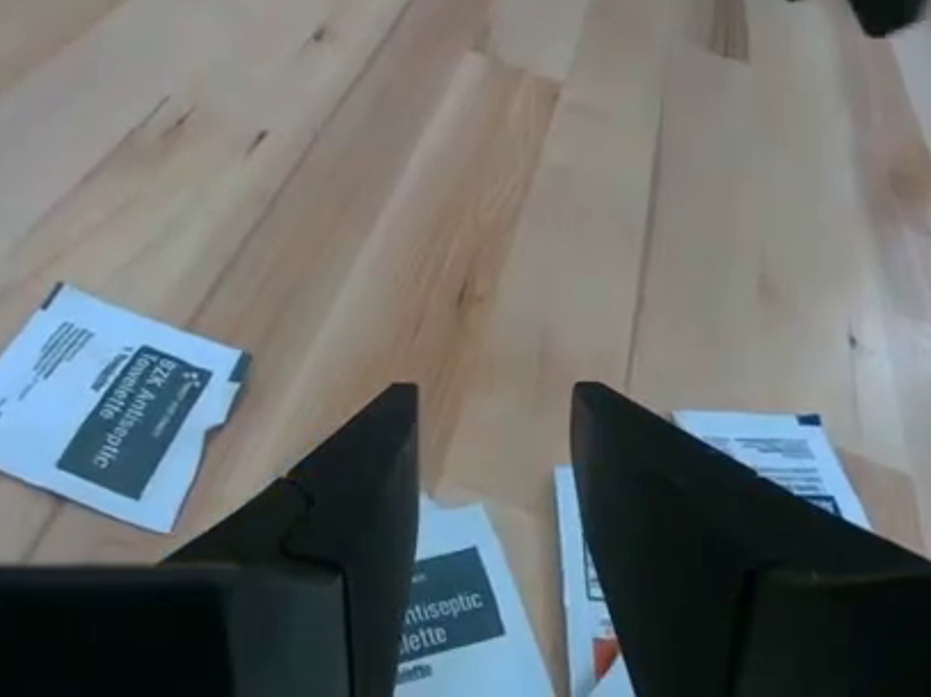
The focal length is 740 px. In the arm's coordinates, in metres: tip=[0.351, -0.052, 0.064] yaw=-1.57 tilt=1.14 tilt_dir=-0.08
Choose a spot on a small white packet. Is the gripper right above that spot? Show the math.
Small white packet: at (90, 412)
Going straight down, the gripper lands at: (417, 613)
Gap right in the picture ≈ -0.080 m
Gap up in the picture ≈ 0.039 m
Picture right, in the arm's axes = (cos(yaw), sin(yaw)) = (cos(-1.57), sin(-1.57)) = (0.001, -1.000)
Picture up, in the arm's axes = (-sin(yaw), cos(yaw)) = (1.000, 0.001)
Move = gap right × picture right + gap up × picture up = -0.080 × (0.001, -1.000) + 0.039 × (1.000, 0.001) = (0.039, 0.080) m
Target = tip + move = (0.351, -0.052) + (0.039, 0.080) = (0.390, 0.028) m
Length of the move = √(0.039² + 0.080²) = 0.089 m
Lined up (within 0.02 m)? 0.089 ≥ 0.02, so no
